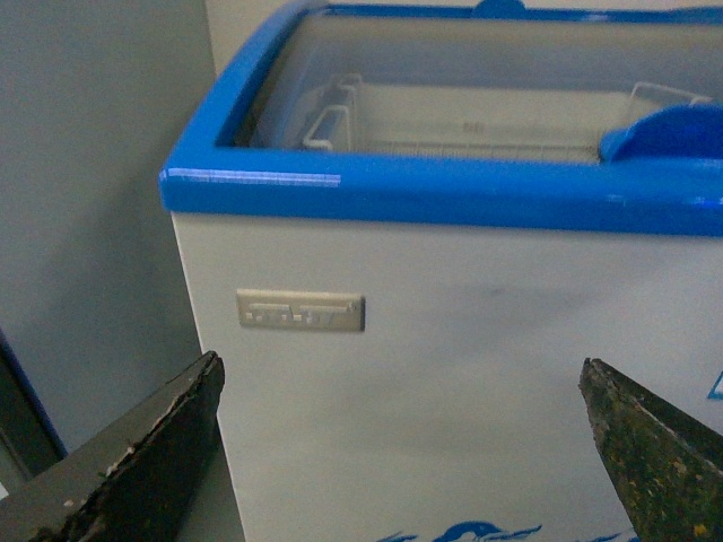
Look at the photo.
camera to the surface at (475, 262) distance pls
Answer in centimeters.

23.2 centimeters

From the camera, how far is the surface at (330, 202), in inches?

8.3 inches

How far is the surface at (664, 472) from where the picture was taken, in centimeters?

7.6 centimeters

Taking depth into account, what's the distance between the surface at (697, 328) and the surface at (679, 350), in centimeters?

1.6 centimeters

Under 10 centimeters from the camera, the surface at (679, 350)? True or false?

False

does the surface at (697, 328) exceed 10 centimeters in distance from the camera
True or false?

True

